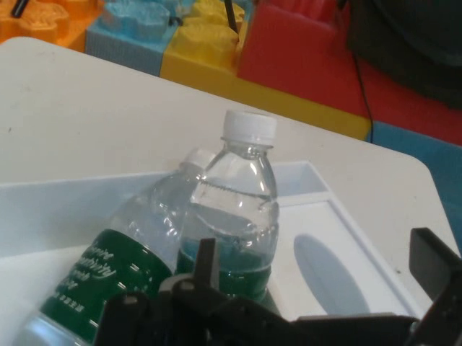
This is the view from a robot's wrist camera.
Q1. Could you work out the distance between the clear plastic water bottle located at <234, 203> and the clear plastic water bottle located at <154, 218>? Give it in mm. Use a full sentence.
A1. The clear plastic water bottle located at <154, 218> lies at a distance from the clear plastic water bottle located at <234, 203> of about 64 mm.

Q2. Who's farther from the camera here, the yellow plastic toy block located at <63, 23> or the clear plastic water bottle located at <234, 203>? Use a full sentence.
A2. Between the yellow plastic toy block located at <63, 23> and the clear plastic water bottle located at <234, 203>, the greater distance from the camera belongs to the yellow plastic toy block.

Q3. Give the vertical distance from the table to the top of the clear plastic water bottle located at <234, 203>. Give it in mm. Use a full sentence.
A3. Measured up from the table, the highest point of the clear plastic water bottle located at <234, 203> is at 175 mm.

